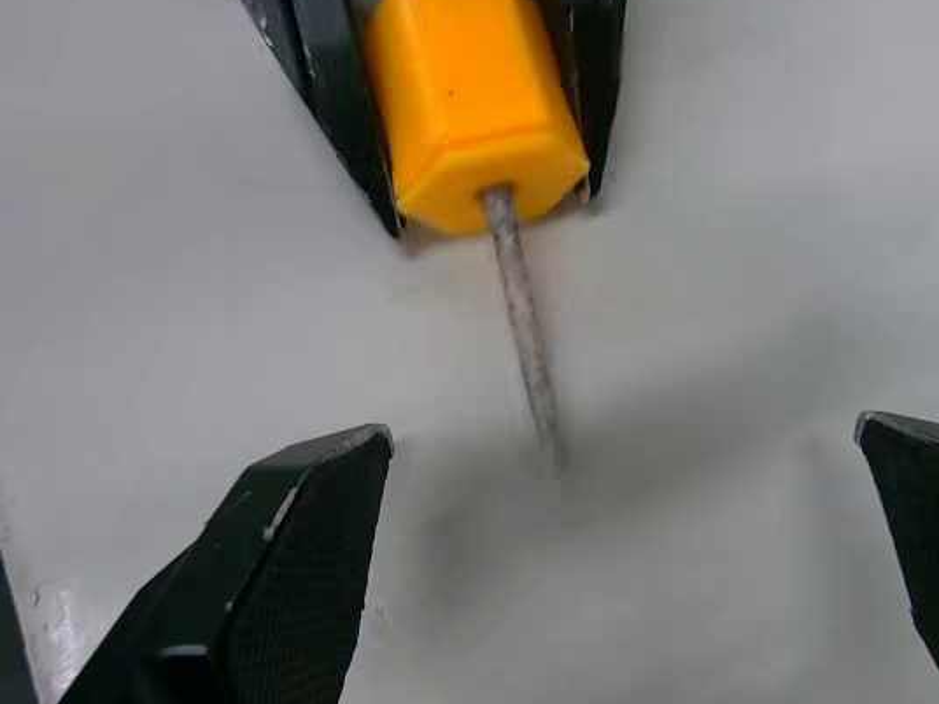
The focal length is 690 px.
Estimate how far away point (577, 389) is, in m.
0.118
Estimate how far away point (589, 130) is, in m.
0.108
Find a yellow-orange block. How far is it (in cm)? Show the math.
Pixel: (477, 116)
Edges: (382, 114), (559, 79)
Size in the image = sqrt((559 - 382)^2 + (114 - 79)^2) = 180 px
Physical size: about 2.7 cm
Distance from the camera = focal length * physical size / size in the image = 690 * 2.7 / 180 = 10.4 cm
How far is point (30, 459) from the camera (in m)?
0.107
